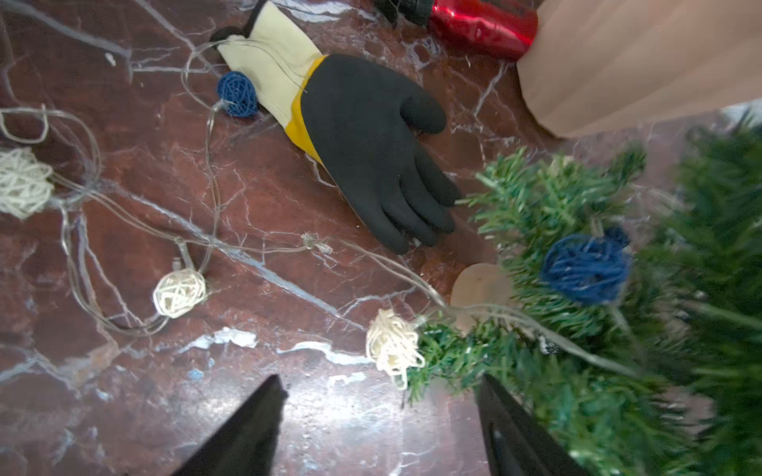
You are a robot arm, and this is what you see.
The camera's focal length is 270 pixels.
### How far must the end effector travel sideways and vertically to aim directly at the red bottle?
0.116 m right and 0.144 m up, then it's aligned.

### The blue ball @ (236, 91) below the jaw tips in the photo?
No.

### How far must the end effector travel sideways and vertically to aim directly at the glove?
0.028 m left and 0.078 m up, then it's aligned.

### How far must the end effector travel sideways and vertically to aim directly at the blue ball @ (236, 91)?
0.107 m left and 0.089 m up, then it's aligned.

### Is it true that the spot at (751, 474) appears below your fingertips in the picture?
Yes.

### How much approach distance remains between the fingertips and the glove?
I'd say 0.184 m.

